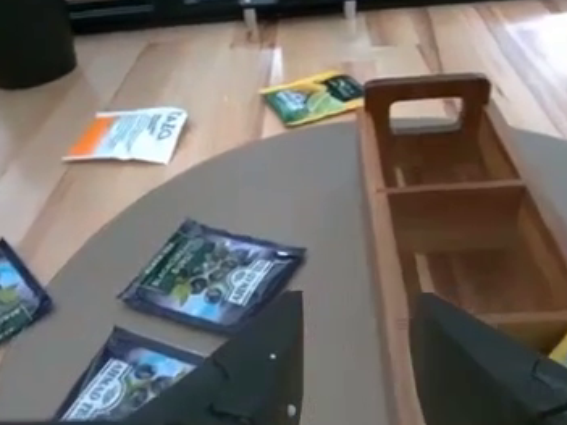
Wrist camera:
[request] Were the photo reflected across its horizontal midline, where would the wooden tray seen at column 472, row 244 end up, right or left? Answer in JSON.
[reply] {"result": "right"}
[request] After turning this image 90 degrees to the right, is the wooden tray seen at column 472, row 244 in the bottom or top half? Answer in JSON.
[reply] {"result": "bottom"}
